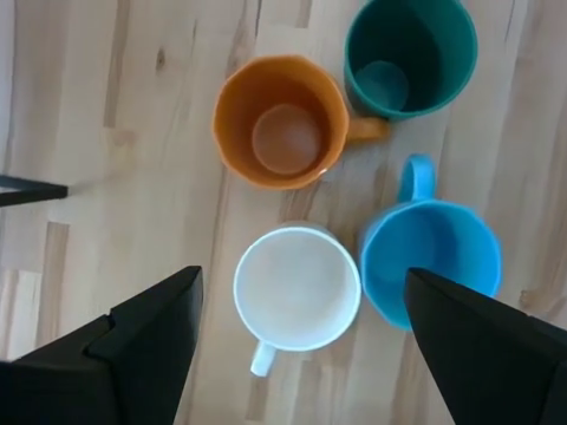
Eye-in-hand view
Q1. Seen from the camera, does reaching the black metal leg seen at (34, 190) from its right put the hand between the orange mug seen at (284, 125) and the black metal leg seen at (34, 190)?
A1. yes

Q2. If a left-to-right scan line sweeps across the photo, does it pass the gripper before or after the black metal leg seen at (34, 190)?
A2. after

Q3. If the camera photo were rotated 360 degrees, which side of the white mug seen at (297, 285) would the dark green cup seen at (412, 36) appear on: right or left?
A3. right

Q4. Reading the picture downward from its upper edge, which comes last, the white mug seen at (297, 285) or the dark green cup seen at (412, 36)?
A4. the white mug

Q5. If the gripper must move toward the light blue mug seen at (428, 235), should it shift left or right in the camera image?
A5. right

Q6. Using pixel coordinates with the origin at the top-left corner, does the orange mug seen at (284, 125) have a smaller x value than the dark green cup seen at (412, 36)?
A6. yes

